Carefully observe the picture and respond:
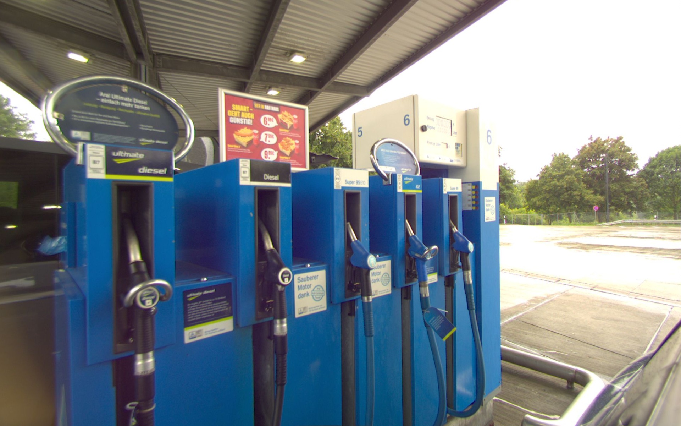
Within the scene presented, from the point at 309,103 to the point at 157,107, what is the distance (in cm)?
66

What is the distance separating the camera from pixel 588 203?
48.3 meters

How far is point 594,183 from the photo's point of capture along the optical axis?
50.8 m

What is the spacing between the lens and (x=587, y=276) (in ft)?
26.4

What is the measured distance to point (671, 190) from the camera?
4868 cm

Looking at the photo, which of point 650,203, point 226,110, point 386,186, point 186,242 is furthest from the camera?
point 650,203

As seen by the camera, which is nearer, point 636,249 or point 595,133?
point 636,249

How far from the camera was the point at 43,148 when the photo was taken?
188cm

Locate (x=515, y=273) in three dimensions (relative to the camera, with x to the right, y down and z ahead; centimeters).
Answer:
(442, 152, 867)

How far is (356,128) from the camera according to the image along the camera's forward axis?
7.47 ft

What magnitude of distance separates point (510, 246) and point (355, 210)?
1444 centimetres

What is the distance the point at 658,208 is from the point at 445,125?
6563 centimetres

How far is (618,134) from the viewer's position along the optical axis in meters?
51.4

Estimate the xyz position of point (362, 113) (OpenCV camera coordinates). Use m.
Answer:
(0.17, -0.59, 2.25)

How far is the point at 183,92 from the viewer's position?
1044 mm

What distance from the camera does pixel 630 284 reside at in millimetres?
7050

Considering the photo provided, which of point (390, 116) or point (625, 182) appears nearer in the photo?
point (390, 116)

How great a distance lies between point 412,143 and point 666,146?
68529mm

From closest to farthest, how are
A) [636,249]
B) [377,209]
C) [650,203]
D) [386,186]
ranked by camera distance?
[377,209]
[386,186]
[636,249]
[650,203]

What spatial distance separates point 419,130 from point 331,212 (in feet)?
2.03

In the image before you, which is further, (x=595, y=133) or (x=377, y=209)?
(x=595, y=133)

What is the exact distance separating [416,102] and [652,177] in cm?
6566

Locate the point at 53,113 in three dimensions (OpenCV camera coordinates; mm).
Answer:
(-10234, -3345, 12756)
